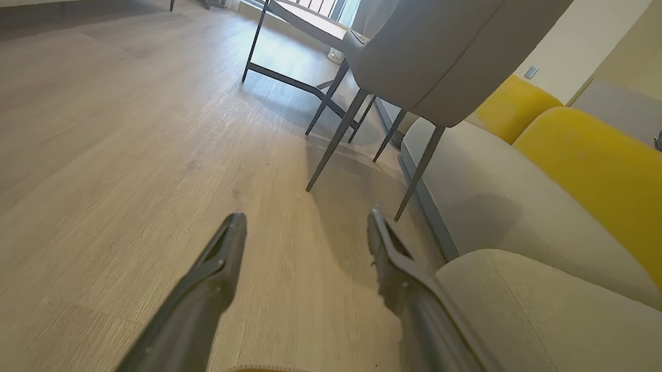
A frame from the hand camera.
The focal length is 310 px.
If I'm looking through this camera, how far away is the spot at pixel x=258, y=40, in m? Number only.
2.593
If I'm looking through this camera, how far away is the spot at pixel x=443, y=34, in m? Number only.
0.818
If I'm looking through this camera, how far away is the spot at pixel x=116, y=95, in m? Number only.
1.100
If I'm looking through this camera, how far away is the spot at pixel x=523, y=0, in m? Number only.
0.751
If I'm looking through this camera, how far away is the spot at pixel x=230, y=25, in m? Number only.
2.712
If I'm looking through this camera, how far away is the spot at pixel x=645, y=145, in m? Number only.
1.292
